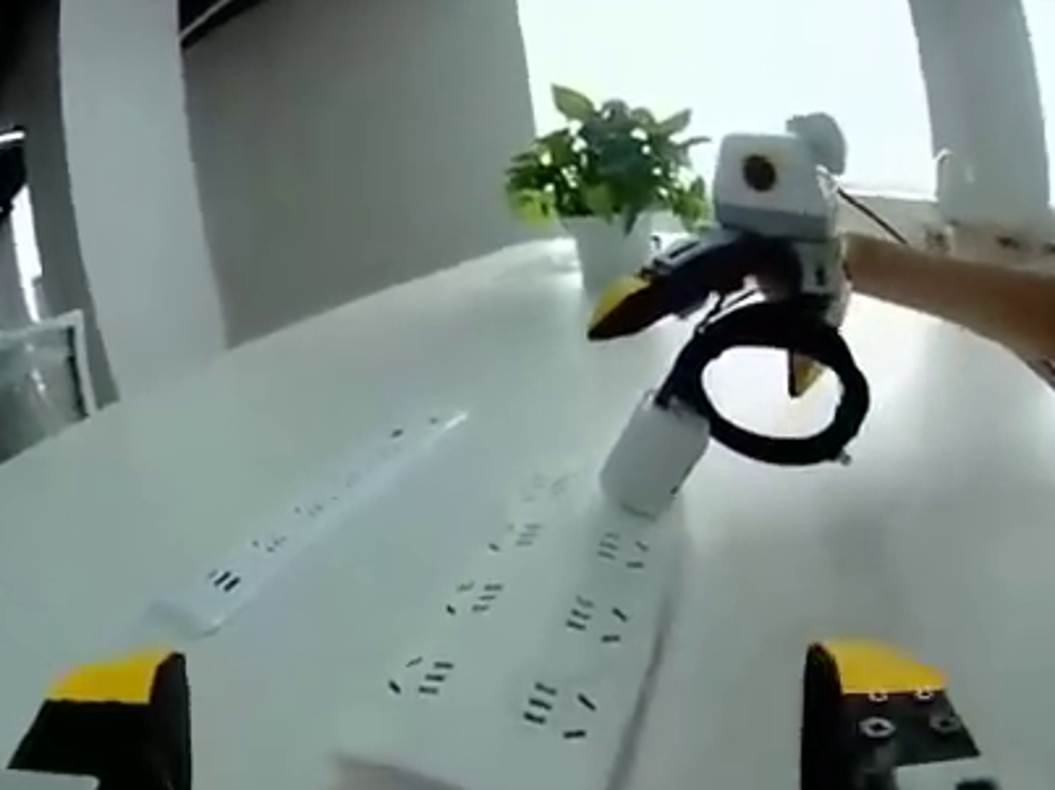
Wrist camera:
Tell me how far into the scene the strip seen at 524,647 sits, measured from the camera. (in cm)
18.3 cm

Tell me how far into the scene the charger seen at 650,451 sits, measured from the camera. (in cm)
24.3 cm

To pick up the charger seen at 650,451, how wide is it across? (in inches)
1.4 in

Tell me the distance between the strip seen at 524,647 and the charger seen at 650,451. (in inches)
4.2 in

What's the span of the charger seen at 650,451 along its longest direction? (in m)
0.055 m

